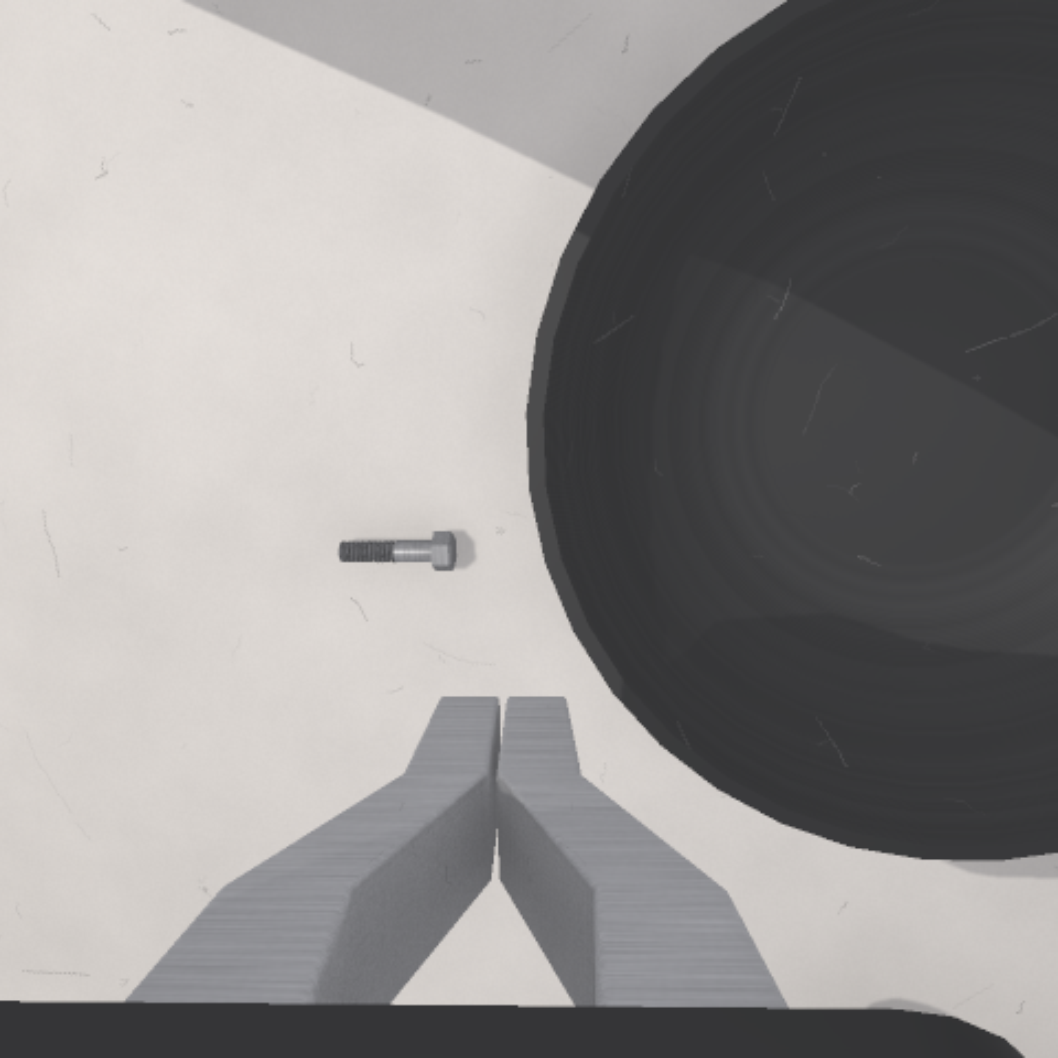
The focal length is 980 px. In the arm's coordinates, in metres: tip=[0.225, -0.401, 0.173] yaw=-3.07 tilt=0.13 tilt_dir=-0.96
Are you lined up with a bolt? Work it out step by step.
Bolt: pixel (404, 552)
Going straight down, the gripper lands at: (553, 591)
Gap right in the image ≈ -0.032 m
Gap up in the image ≈ 0.010 m
Image right, in the arm's axes = (cos(yaw), sin(yaw)) = (cos(-3.07), sin(-3.07)) = (-0.997, -0.072)
Image up, in the arm's axes = (-sin(yaw), cos(yaw)) = (0.072, -0.997)
Move = gap right · image right + gap up · image up = -0.032 · (-0.997, -0.072) + 0.010 · (0.072, -0.997) = (0.033, -0.008) m
Goal = tip + move = (0.225, -0.401) + (0.033, -0.008) = (0.258, -0.409) m
Length of the move = √(0.033² + (-0.008)²) = 0.034 m
Lined up (within 0.02 m)? 0.034 ≥ 0.02, so no
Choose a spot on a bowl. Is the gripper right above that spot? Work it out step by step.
Bowl: pixel (926, 419)
Going straight down, the gripper lands at: (553, 591)
Gap right in the image ≈ 0.078 m
Gap up in the image ≈ 0.039 m
Image right, in the arm's axes = (cos(yaw), sin(yaw)) = (cos(-3.07), sin(-3.07)) = (-0.997, -0.072)
Image up, in the arm's axes = (-sin(yaw), cos(yaw)) = (0.072, -0.997)
Move = gap right · image right + gap up · image up = 0.078 · (-0.997, -0.072) + 0.039 · (0.072, -0.997) = (-0.075, -0.044) m
Goal = tip + move = (0.225, -0.401) + (-0.075, -0.044) = (0.150, -0.445) m
Length of the move = √((-0.075)² + (-0.044)²) = 0.087 m
Lined up (within 0.02 m)? 0.087 ≥ 0.02, so no
